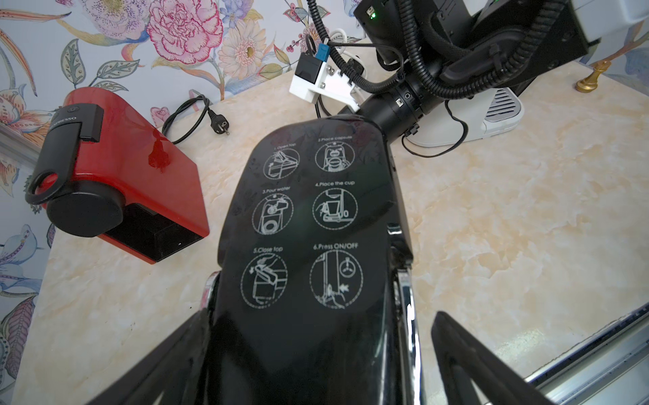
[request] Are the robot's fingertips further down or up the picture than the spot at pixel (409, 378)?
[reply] up
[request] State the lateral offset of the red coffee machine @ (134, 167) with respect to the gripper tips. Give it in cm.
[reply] left 24.6
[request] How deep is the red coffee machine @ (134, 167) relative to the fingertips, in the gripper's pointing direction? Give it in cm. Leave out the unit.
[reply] 22.1
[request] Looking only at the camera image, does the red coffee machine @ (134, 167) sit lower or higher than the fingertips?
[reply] higher
